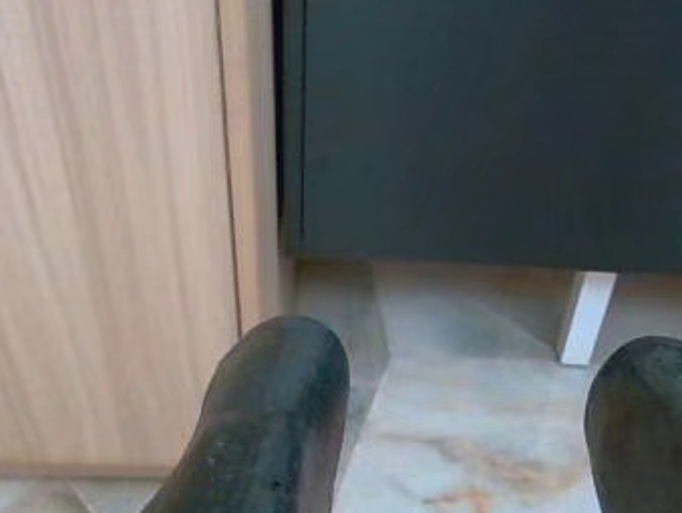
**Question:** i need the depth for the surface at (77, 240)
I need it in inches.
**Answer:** 23.8 inches

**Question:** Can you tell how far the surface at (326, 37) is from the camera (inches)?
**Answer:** 26.8 inches

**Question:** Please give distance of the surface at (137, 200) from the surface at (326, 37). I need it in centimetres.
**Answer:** 21.1 centimetres

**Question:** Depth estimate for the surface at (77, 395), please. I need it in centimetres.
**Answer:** 70.0 centimetres

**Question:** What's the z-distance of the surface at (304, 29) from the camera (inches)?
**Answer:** 26.7 inches

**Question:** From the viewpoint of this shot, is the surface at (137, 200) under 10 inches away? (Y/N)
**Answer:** N

